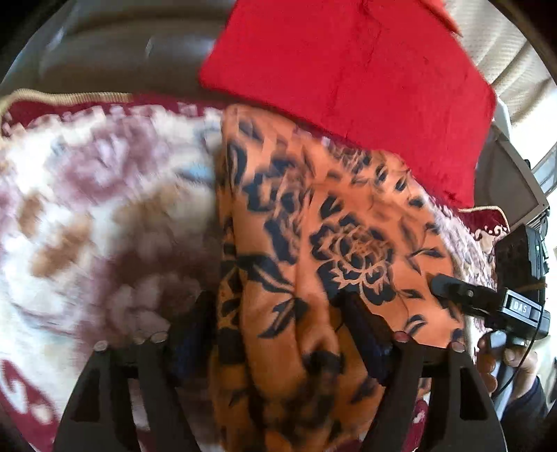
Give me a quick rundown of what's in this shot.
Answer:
A crumpled orange cloth with a dark animal-print pattern sits in the middle, on top of a floral fabric in white, maroon and tan. Behind it is a plain red cushion-like item, with a dark padded surface at the upper left. Black gripper parts show along the bottom, and a hand holding a black camera-like device is at the right edge.
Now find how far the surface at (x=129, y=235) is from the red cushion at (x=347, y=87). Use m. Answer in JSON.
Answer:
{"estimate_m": 0.359}
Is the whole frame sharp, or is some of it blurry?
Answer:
Some is blurry, especially the lower left
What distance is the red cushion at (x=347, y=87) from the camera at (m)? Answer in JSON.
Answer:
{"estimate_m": 0.272}
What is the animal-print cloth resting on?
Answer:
The floral fabric
